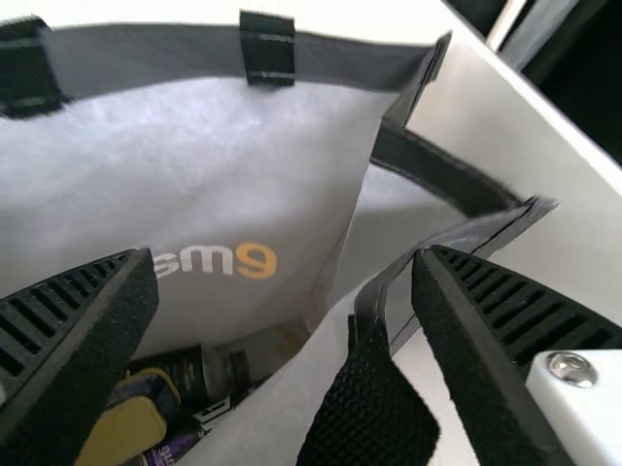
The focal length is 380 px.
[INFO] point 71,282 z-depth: 9.0 cm
